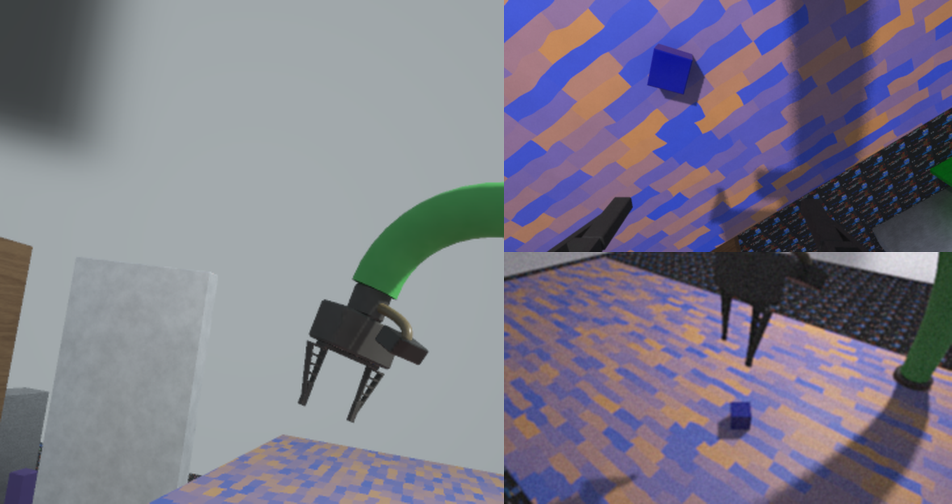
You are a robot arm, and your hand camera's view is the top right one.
Q: Forward gap along the gripper's axis between gripper tips and the block near x=670, y=68? A rough figure will do.
A: 16 centimetres
Q: The gripper must shift which way to line up with the block near x=670, y=68, left or right?
A: left
Q: Gripper-frame vertical error to the block near x=670, y=68? A rough figure will do.
A: 6 centimetres up
